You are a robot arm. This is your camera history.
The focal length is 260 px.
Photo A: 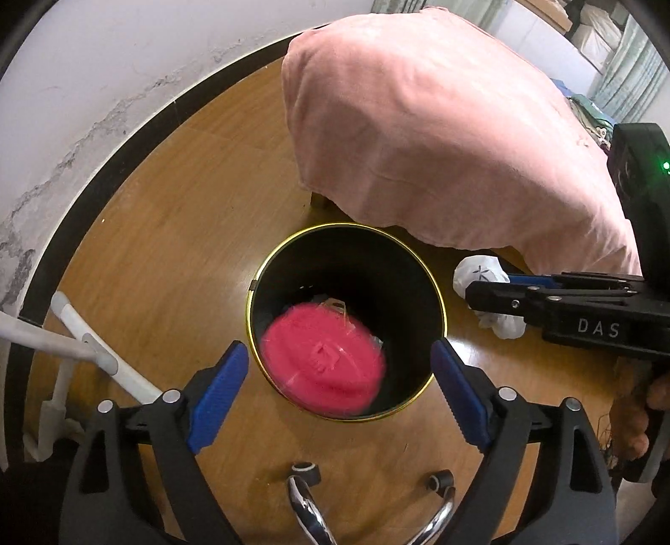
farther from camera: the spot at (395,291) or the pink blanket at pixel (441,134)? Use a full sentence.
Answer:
From the camera's viewpoint, the farther of the spot at (395,291) and the pink blanket at pixel (441,134) is the spot at (395,291).
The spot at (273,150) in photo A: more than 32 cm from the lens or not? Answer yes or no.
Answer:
Yes
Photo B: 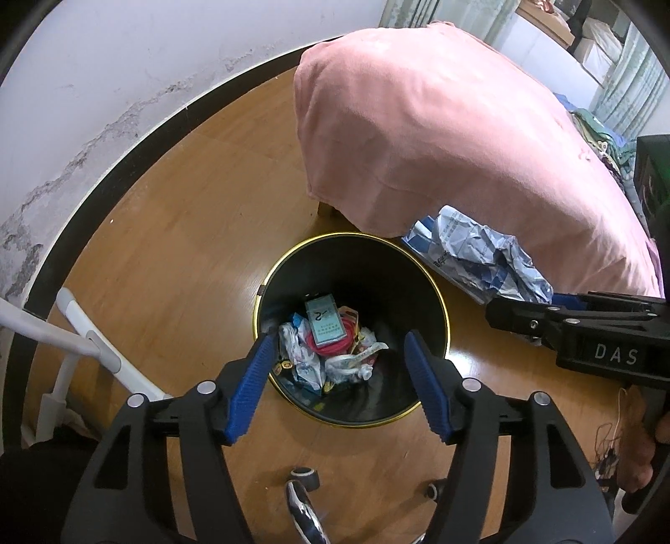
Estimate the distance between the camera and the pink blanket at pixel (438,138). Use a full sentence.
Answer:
The z-distance from the camera to the pink blanket at pixel (438,138) is 26.0 cm.
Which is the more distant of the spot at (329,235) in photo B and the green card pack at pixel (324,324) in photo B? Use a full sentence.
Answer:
From the camera's viewpoint, the farther of the spot at (329,235) in photo B and the green card pack at pixel (324,324) in photo B is the green card pack at pixel (324,324) in photo B.
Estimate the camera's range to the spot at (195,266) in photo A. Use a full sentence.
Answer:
Seen from the camera, the spot at (195,266) in photo A lies at a depth of 51.7 cm.
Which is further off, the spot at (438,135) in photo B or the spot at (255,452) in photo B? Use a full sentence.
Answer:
Between the spot at (255,452) in photo B and the spot at (438,135) in photo B, the one that lies farther from the camera is the spot at (255,452) in photo B.
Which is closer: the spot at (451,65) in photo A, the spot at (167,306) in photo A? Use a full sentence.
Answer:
Of the two, the spot at (451,65) in photo A and the spot at (167,306) in photo A, the one nearest the camera is the spot at (451,65) in photo A.
